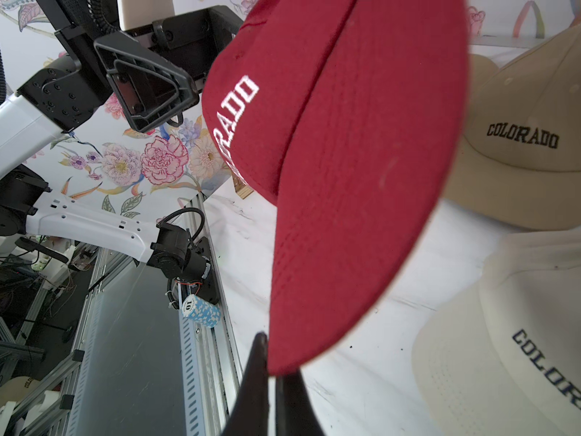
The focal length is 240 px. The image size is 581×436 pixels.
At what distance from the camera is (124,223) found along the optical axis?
1.435 ft

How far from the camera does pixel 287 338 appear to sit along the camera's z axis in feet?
0.228

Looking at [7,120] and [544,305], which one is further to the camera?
[7,120]

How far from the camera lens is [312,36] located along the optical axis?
70 mm

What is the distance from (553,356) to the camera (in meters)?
0.202

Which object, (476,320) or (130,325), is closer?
(476,320)

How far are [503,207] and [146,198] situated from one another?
84.6cm

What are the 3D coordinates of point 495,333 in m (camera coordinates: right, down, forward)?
(0.190, 0.100, 0.249)

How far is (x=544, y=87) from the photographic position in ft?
0.960

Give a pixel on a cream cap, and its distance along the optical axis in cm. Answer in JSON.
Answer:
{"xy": [533, 320], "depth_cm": 21.7}

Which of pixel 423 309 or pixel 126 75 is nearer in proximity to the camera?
pixel 126 75

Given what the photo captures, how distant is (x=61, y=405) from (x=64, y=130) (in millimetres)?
693

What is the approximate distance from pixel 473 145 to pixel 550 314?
0.251 meters

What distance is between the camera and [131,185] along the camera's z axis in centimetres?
70.9

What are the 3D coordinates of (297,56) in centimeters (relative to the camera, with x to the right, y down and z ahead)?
(0.2, -4.8, 7.6)

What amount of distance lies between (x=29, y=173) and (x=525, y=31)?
0.864 meters

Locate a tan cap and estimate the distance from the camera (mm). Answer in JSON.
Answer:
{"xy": [533, 131], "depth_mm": 311}

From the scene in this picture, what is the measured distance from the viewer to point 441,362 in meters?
0.263

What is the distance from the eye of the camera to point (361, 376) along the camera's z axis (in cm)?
32.3
